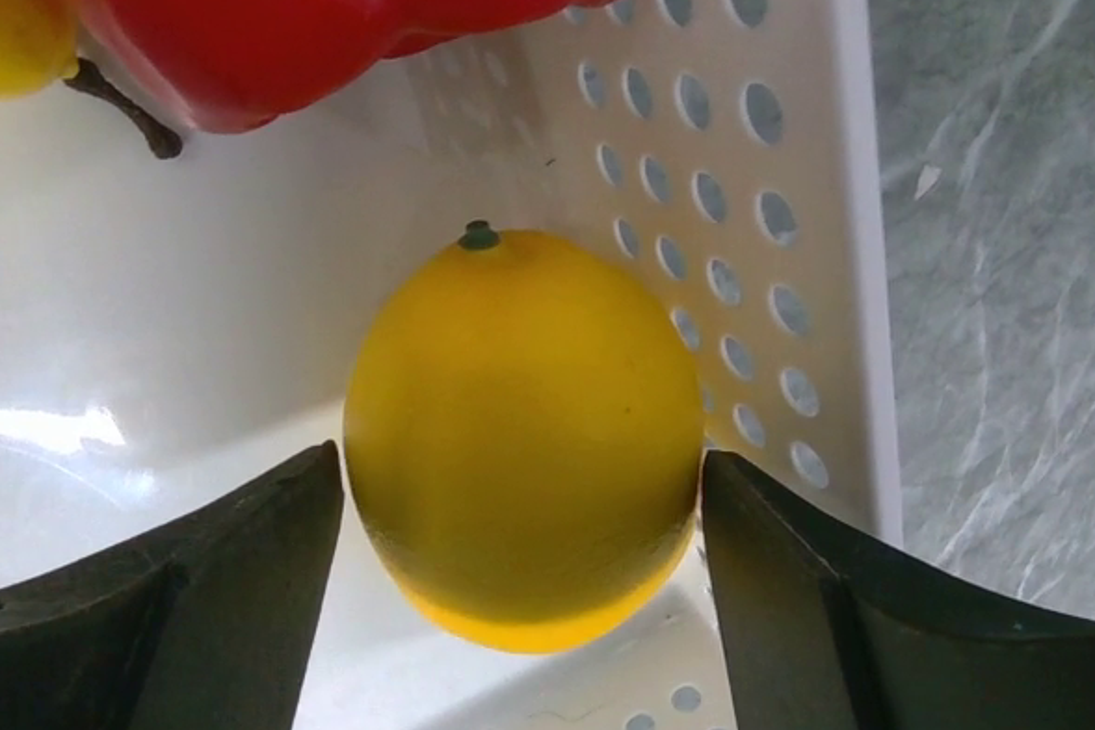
[request] Suppose the photo fades out column by column, beginning on the left. Is the white basket at (720,129) gone before the middle of the picture?
a) no
b) yes
[reply] a)
[request] Moving the white basket at (720,129) which way, right or left, would make it more off-centre in the picture?
a) left
b) right
[reply] b)
